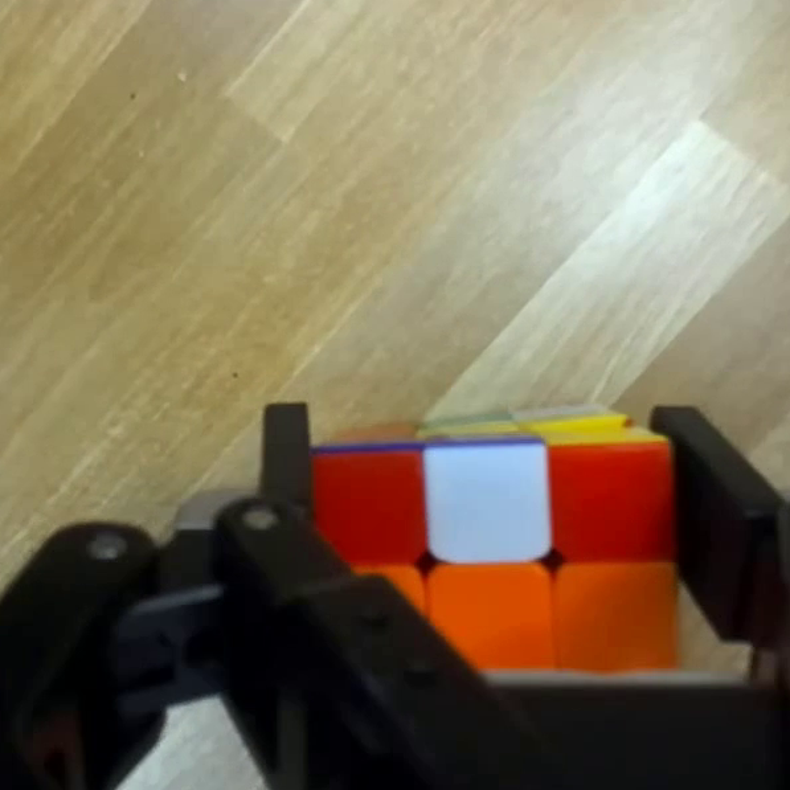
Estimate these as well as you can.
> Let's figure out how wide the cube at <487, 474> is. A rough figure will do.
2 centimeters
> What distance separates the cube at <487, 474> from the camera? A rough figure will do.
15 centimeters
